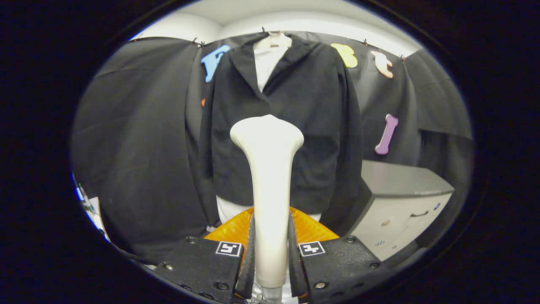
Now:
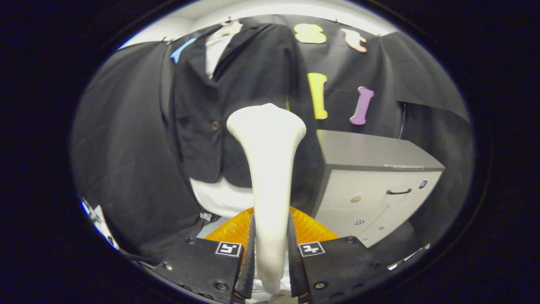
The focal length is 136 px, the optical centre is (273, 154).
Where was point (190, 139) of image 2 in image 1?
[226, 156]
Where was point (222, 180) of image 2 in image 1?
hidden
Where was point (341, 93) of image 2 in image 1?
[370, 122]
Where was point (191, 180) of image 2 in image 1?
[219, 198]
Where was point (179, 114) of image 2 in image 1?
[216, 126]
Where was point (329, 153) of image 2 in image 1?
[369, 184]
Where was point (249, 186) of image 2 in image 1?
hidden
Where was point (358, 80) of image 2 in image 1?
[386, 108]
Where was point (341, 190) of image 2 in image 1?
[373, 219]
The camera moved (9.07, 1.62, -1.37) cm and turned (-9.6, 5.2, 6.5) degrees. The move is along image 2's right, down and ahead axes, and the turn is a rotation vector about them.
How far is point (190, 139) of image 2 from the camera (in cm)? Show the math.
Same point in image 1: (226, 156)
Lens distortion: too large to triangulate
Depth by eye ~ 35.2 cm
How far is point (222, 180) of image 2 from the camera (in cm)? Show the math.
Same point in image 1: hidden, so can't triangulate
Depth by eye ~ 38.3 cm
